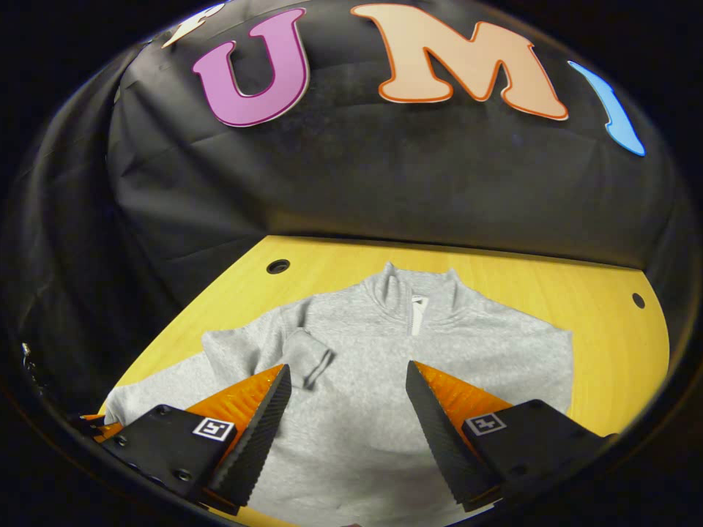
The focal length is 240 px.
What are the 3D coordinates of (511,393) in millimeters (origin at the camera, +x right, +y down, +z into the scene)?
(179, 162, 178)

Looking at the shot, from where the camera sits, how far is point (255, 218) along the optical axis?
53.3 centimetres

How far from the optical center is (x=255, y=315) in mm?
359

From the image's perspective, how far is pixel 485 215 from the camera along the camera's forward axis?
1.223ft

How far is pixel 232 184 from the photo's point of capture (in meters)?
0.453

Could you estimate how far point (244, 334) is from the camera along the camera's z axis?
31.5 centimetres

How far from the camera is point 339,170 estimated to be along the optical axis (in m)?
0.415

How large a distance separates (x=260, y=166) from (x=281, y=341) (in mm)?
381

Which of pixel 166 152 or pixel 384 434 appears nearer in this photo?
pixel 384 434

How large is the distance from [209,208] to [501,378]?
648mm

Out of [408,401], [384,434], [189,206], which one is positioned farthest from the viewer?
[189,206]

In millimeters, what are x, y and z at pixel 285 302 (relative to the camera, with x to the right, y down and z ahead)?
(-110, 74, 379)

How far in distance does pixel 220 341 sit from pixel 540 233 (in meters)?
0.583

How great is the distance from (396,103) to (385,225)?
0.269m

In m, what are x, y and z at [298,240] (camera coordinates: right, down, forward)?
(-0.127, -0.063, 0.552)

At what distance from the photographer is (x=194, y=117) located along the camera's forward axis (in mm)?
314

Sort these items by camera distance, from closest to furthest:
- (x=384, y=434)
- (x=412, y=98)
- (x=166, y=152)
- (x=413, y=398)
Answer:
(x=413, y=398), (x=384, y=434), (x=412, y=98), (x=166, y=152)

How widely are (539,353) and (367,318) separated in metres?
0.253

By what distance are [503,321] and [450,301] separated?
0.086 m

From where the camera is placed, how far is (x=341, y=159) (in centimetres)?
39.7

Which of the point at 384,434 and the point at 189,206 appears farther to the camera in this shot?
the point at 189,206

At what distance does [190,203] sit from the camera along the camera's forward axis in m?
0.450
